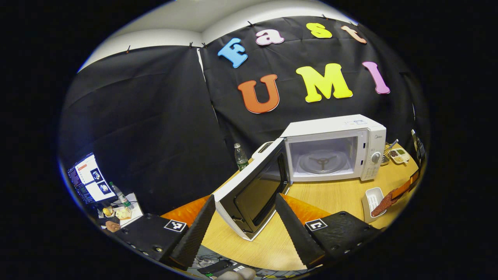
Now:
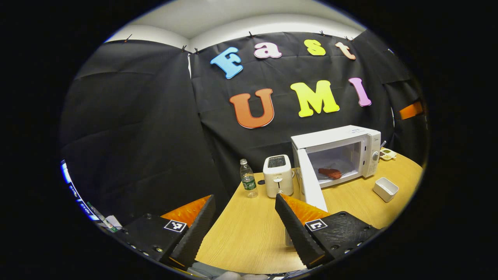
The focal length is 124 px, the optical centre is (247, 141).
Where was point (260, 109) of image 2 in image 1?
[265, 95]
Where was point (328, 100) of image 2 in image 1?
[339, 84]
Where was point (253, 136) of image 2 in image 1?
[260, 121]
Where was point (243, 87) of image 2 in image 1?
[249, 75]
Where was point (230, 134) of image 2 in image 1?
[239, 119]
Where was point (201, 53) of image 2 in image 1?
[209, 46]
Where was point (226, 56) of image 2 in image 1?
[231, 47]
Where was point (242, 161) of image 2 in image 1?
[236, 145]
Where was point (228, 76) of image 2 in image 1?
[234, 65]
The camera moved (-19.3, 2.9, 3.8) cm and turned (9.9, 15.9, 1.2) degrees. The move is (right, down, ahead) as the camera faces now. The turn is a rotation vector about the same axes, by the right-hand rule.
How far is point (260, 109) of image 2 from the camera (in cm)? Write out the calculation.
Same point in image 1: (265, 95)
Lens distortion: too large to triangulate
Depth by eye ≈ 81.1 cm
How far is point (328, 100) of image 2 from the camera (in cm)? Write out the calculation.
Same point in image 1: (339, 84)
Lens distortion: too large to triangulate
Depth by eye ≈ 73.4 cm
